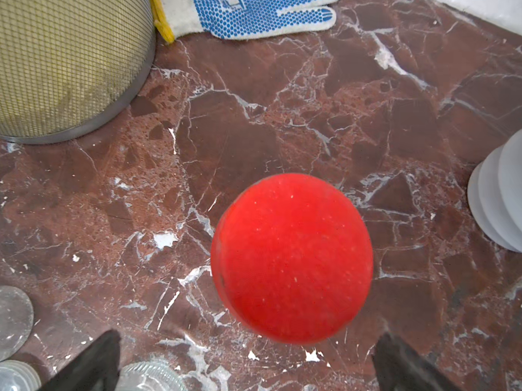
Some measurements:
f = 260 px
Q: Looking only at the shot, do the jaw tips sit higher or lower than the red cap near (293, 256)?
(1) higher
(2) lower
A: 2
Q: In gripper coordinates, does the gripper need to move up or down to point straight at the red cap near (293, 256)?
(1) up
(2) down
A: 1
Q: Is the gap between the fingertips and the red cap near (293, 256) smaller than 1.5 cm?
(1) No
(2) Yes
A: 1
